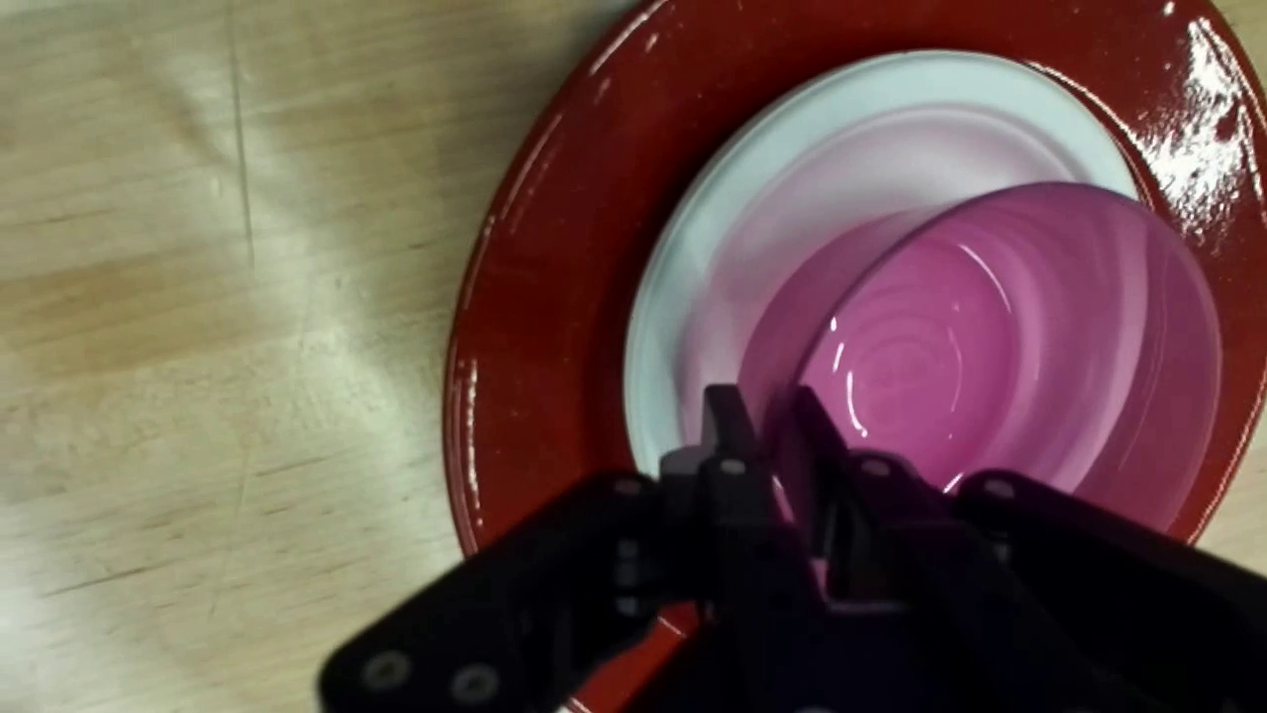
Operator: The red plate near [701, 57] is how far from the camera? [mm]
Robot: 165 millimeters
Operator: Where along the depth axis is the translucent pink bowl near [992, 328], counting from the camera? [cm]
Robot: 21.1 centimeters
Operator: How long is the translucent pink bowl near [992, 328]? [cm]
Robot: 12.8 centimeters
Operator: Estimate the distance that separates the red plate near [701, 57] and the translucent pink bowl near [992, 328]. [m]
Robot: 0.117 meters
